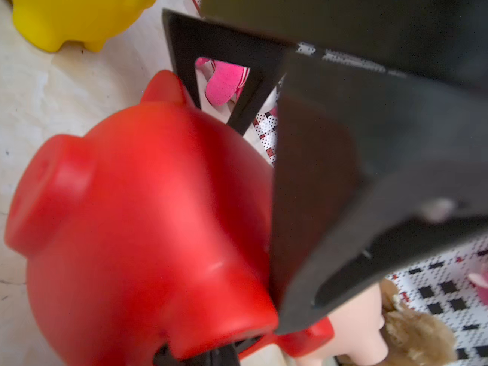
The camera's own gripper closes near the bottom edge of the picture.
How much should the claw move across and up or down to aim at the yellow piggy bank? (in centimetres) left 9.0, up 11.6
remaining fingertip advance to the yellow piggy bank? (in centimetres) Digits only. 12.0
